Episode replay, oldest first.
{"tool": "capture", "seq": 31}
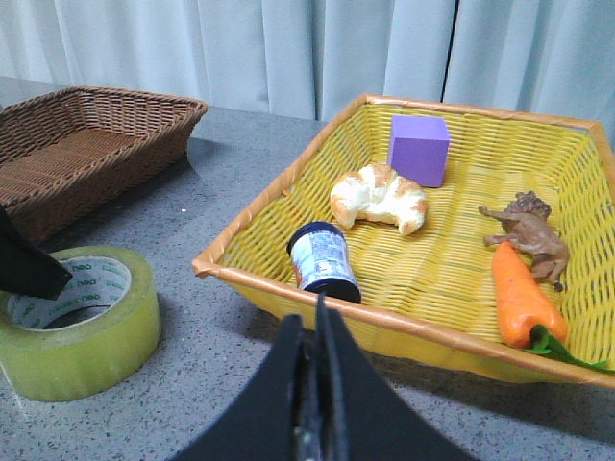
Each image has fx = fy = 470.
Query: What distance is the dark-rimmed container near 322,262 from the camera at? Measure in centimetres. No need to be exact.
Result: 35 cm
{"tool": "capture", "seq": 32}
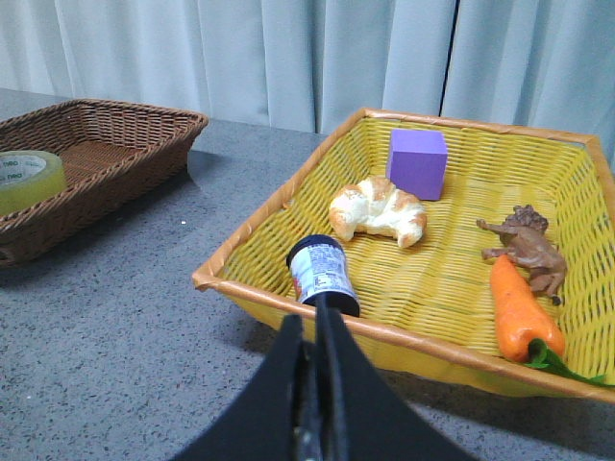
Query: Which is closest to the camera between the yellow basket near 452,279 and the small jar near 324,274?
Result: The small jar
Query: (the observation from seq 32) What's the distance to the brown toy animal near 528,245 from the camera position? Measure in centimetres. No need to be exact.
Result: 43 cm
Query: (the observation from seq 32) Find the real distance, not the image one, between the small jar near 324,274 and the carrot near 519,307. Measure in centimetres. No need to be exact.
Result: 14 cm
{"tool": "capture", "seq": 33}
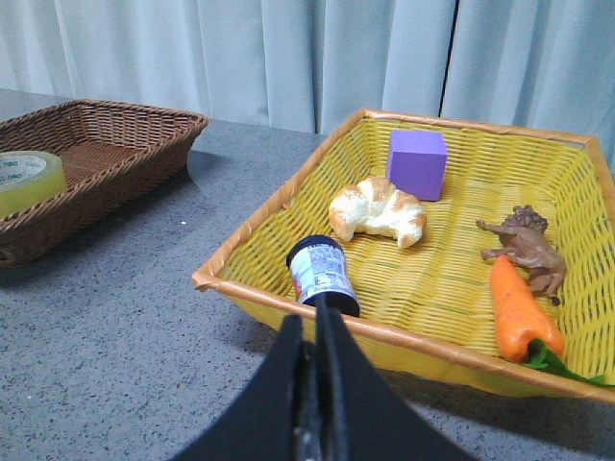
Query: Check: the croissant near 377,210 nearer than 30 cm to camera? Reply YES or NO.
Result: NO
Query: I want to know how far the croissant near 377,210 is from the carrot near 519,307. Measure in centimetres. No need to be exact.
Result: 17 cm
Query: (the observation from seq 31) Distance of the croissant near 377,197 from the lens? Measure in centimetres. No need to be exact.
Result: 47 cm
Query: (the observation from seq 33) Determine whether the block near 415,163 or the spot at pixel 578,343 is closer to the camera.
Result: The spot at pixel 578,343
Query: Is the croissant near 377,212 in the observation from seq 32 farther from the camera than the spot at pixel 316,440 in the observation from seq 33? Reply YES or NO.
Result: YES
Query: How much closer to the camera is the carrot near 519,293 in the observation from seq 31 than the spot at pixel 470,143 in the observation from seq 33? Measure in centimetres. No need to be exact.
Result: 24 cm
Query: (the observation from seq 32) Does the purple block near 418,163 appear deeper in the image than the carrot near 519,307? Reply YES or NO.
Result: YES
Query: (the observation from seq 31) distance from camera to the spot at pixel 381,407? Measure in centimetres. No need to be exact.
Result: 7 cm
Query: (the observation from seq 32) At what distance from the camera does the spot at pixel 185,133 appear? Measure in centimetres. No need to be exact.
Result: 57 cm
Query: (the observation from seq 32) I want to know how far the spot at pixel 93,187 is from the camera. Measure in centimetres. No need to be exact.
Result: 46 cm
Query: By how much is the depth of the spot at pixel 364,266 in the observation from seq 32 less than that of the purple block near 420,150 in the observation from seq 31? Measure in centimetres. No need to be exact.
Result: 7 cm
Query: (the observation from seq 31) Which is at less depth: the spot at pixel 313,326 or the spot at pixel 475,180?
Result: The spot at pixel 313,326
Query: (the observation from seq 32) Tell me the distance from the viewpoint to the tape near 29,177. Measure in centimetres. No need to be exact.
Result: 47 cm
